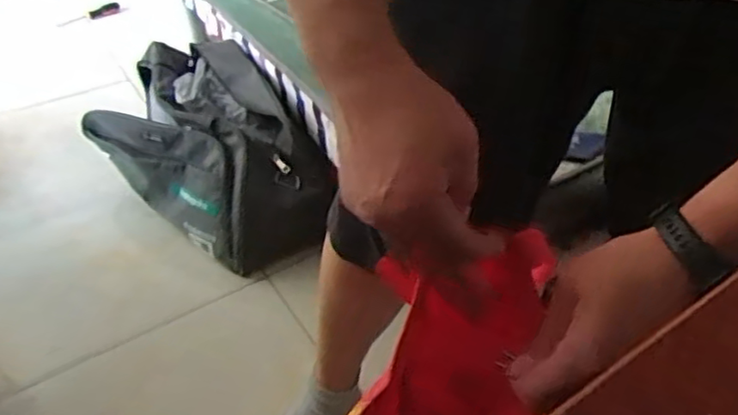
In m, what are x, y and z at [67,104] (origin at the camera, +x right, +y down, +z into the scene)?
(-0.882, -0.305, 1.904)

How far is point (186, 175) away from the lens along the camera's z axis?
118.1cm

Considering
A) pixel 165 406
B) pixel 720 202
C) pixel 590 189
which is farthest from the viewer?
pixel 165 406

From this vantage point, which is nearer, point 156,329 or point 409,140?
point 409,140

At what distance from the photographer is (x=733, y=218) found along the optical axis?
1.066 feet

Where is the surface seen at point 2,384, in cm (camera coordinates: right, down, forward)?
(-68.8, 33.1, 126.1)

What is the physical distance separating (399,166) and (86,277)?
3.679 ft

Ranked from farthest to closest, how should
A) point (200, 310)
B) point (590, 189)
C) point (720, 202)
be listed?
1. point (200, 310)
2. point (590, 189)
3. point (720, 202)

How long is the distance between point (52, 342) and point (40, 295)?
4.00 inches

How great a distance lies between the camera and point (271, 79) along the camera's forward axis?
1.196m

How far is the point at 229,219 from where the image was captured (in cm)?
113.0

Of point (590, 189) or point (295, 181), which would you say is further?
point (295, 181)

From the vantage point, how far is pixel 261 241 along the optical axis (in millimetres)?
1190

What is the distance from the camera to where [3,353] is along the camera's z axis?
47.70 inches

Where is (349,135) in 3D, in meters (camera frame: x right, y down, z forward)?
(-0.011, -0.043, 0.373)

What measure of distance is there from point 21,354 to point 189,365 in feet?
1.205

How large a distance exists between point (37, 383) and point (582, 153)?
912mm

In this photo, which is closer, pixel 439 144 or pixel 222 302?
pixel 439 144

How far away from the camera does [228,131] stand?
3.828ft

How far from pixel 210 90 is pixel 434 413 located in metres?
0.852

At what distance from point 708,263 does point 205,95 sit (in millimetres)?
1054

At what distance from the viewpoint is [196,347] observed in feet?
3.713

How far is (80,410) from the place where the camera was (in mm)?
1003
